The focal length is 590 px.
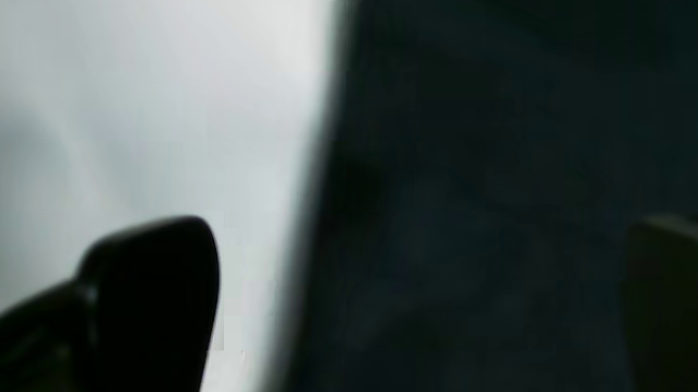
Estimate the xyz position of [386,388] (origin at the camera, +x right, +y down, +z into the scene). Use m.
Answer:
(0.013, 0.068, 0.205)

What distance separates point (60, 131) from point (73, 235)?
0.039 meters

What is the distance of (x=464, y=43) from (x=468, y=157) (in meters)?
0.045

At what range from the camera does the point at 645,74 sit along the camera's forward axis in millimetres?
229

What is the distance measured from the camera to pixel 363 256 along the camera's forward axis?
214mm

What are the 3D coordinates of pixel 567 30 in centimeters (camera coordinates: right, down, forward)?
(8.7, -6.6, 23.4)

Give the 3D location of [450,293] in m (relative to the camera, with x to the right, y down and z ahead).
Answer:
(0.037, 0.035, 0.212)

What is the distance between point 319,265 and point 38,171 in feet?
0.344

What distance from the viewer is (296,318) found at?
0.691 ft

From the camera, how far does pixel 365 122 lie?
222 millimetres

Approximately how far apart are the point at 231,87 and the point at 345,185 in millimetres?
56

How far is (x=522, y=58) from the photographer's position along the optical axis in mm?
231

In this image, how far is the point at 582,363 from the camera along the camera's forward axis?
0.202 meters

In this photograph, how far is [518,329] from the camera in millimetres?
207

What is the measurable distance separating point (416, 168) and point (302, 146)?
0.139ft

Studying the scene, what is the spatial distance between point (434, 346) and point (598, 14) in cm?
14.7

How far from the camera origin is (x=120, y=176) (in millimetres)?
226

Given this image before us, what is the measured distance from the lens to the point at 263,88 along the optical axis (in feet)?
0.756
